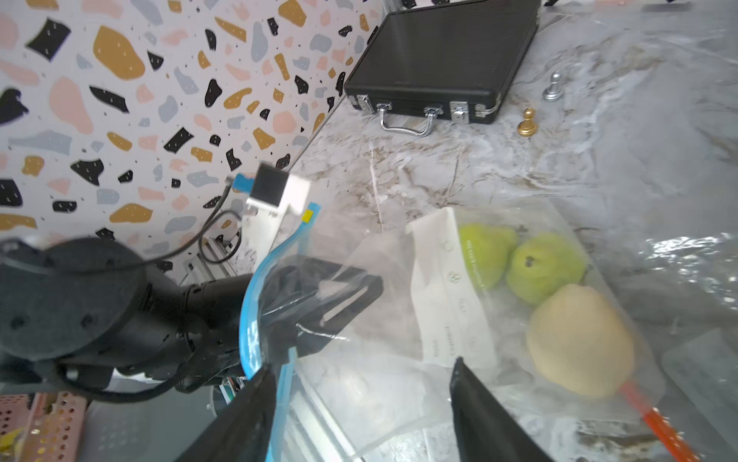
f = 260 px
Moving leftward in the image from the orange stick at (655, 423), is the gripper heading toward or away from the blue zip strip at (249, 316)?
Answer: toward
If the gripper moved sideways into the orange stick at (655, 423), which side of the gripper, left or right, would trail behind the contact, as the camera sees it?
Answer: left
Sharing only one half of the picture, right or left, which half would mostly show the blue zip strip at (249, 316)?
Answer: left
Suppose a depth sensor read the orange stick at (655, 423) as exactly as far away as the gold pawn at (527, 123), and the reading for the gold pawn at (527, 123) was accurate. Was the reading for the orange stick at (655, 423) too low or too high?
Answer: too high
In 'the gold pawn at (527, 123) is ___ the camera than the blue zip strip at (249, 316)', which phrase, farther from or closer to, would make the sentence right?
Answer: farther from
